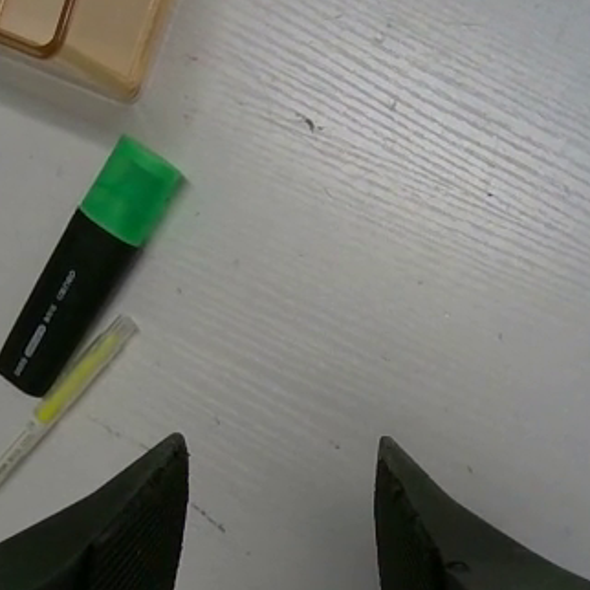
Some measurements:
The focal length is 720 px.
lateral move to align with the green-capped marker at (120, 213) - left by 6cm
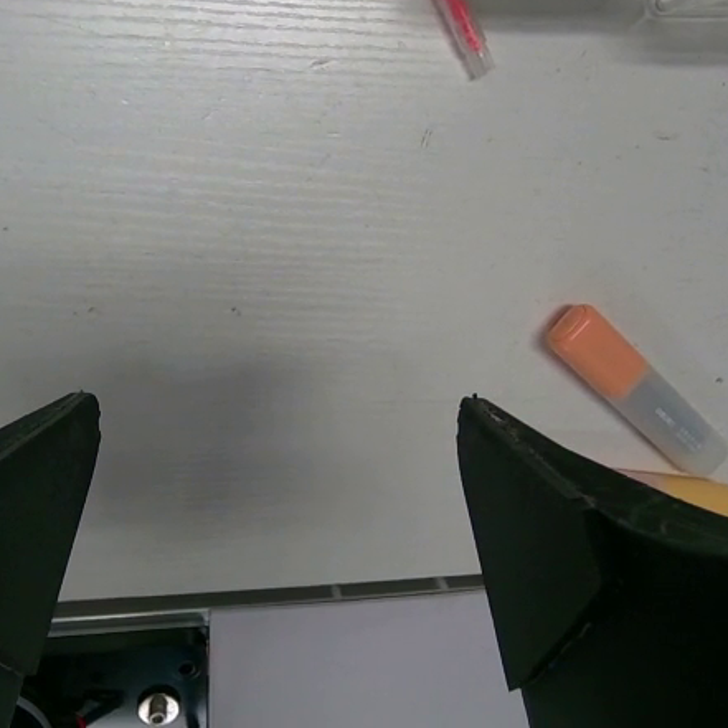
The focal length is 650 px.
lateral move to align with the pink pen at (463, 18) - right by 6cm
